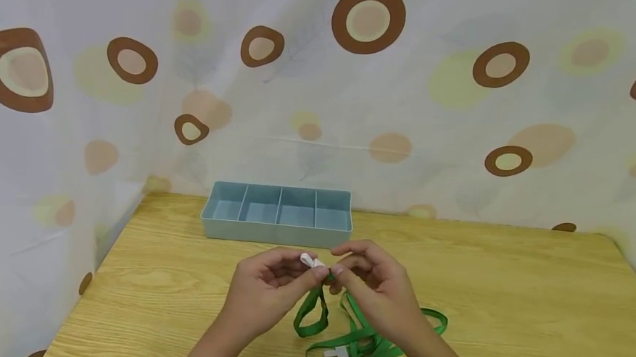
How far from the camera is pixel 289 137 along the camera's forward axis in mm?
665

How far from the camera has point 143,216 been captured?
0.74m

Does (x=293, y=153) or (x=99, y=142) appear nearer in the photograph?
(x=99, y=142)

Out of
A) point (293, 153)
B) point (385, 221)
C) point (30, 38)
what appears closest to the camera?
point (30, 38)

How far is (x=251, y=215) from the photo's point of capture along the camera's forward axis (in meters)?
0.76

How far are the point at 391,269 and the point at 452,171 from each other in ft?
1.19

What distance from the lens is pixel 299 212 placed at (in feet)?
2.54

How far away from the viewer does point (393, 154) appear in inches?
26.55

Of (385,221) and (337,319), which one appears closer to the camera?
(337,319)

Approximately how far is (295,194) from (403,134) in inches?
10.11

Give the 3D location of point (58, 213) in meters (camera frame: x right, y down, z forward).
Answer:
(-0.367, 0.055, 0.476)

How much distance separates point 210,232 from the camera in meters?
0.69

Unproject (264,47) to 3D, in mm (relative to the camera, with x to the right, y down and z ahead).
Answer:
(-80, -217, 529)

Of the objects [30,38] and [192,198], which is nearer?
[30,38]

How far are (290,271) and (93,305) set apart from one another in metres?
0.39

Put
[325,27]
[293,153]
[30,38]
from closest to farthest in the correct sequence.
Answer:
[30,38] < [325,27] < [293,153]

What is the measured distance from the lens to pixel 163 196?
31.14 inches

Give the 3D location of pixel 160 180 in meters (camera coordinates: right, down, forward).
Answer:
(-0.338, 0.005, 0.745)

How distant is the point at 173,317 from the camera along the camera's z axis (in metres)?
0.58

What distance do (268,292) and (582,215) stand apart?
679 mm

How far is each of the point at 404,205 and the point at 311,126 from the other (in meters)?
0.28

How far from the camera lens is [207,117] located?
64.4 centimetres

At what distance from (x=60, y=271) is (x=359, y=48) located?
0.58 meters
